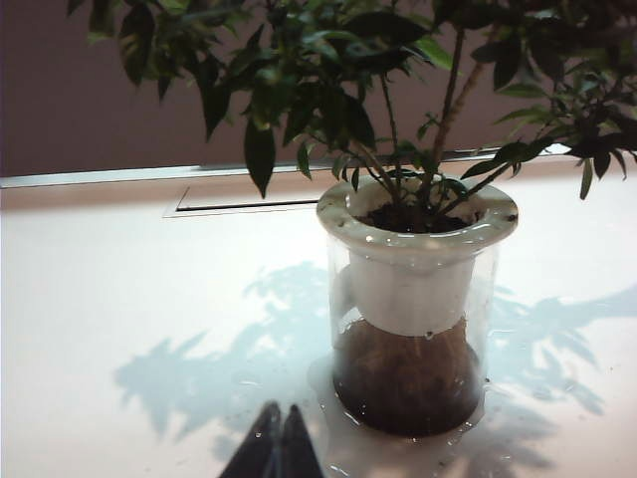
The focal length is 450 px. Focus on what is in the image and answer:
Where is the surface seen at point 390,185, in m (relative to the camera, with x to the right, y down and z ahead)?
(0.036, -0.031, 0.254)

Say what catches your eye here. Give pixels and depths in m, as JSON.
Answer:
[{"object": "potted plant", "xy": [413, 319], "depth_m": 0.251}]

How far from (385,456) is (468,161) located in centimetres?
57.9

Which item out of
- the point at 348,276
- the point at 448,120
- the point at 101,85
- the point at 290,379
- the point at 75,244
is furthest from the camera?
the point at 101,85

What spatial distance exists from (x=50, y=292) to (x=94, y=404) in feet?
0.61

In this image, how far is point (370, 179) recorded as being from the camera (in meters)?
0.28

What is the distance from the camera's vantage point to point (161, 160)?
0.73 meters

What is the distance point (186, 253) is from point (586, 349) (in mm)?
397

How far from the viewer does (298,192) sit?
663 millimetres

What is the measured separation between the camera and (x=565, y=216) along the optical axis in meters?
0.55

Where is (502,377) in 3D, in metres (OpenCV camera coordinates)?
(0.125, 0.098, 0.323)

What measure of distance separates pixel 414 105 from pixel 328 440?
1.846 feet

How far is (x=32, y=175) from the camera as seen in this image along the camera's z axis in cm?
72.7

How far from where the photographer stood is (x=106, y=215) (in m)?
0.62

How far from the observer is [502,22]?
15.1cm

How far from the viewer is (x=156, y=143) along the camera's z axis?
0.72 metres

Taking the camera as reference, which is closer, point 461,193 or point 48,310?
point 461,193

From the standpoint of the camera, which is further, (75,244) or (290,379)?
(75,244)
